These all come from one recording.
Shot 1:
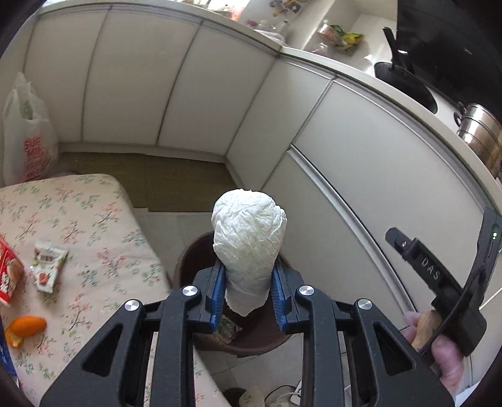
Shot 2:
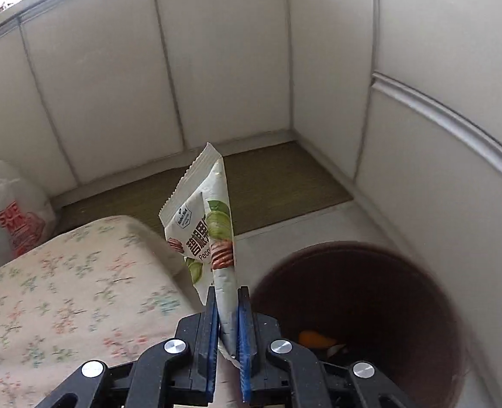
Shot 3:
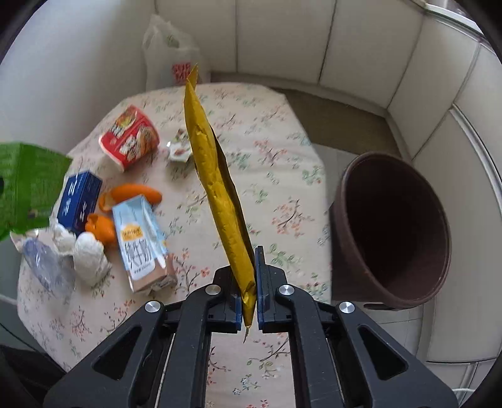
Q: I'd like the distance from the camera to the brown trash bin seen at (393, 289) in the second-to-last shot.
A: 295 millimetres.
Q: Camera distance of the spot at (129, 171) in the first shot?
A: 766 millimetres.
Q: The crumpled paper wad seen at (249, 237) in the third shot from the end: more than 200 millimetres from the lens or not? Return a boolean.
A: False
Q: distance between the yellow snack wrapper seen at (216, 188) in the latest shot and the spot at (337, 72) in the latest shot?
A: 962 millimetres.
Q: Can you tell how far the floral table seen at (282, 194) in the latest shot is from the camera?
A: 267 millimetres.
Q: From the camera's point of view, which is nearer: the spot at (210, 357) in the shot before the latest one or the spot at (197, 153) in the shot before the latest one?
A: The spot at (210, 357) in the shot before the latest one.
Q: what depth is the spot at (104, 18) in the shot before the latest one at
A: 522 millimetres.
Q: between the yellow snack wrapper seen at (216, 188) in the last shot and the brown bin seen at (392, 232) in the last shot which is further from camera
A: The brown bin.
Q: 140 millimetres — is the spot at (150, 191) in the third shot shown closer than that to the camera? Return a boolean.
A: False
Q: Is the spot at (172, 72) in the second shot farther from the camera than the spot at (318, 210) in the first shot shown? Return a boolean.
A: True
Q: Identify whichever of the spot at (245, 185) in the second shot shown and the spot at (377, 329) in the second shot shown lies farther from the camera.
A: The spot at (245, 185) in the second shot shown.
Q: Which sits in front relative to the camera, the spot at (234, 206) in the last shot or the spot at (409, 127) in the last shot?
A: The spot at (234, 206) in the last shot.
